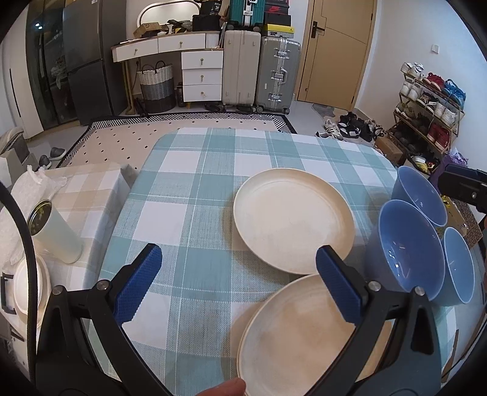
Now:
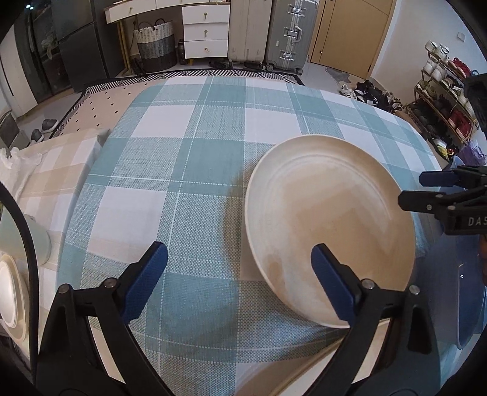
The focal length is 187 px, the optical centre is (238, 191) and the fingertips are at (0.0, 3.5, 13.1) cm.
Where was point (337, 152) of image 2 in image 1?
[294, 178]
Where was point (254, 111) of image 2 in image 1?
[240, 155]
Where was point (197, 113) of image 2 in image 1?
[203, 157]
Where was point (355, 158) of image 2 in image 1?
[308, 180]
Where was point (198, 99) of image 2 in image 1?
[203, 147]
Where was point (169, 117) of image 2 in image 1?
[184, 159]
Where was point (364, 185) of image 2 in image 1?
[314, 197]
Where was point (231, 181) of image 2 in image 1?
[226, 198]
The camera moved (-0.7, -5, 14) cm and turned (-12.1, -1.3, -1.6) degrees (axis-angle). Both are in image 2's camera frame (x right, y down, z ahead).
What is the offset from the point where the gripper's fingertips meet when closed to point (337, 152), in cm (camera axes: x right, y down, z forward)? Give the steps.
Same point in image 1: (294, 178)
Lens distortion: too large to triangulate
Estimated depth ≈ 22.8 cm
Right of the camera ≈ 13.5 cm
Down from the camera ≈ -5.3 cm
From the fingertips = (right, down, depth) − fingertips = (13.5, -5.3, 22.8) − (0.0, 3.5, 13.1) = (13.5, -8.8, 9.7) cm
Between the fingers? no
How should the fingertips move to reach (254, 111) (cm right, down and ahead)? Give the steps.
Same point in image 1: (240, 155)
Lens distortion: small
With the camera's turn undone = (240, 155) rotated by (12.1, 1.3, 1.6) degrees = (246, 112)
Shift in x = 246 − 254 = -8 px, too small to triangulate
Estimated depth ≈ 28.6 cm
Right of the camera ≈ 2.5 cm
Down from the camera ≈ -13.0 cm
From the fingertips = (right, down, depth) − fingertips = (2.5, -13.0, 28.6) − (0.0, 3.5, 13.1) = (2.5, -16.5, 15.5) cm
Between the fingers? no
